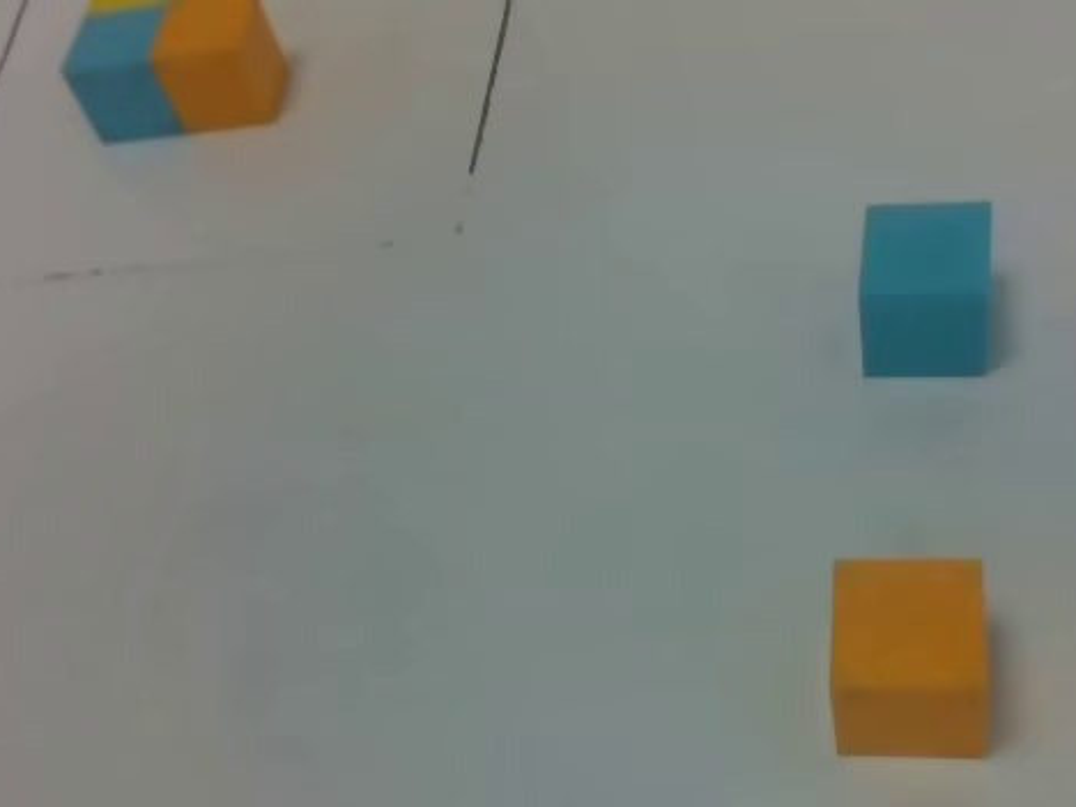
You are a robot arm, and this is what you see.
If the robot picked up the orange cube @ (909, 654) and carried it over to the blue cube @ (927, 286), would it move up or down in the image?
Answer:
up
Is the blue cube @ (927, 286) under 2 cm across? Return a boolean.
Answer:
False
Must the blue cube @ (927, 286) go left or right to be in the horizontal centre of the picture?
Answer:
left
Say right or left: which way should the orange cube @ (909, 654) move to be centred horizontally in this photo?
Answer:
left
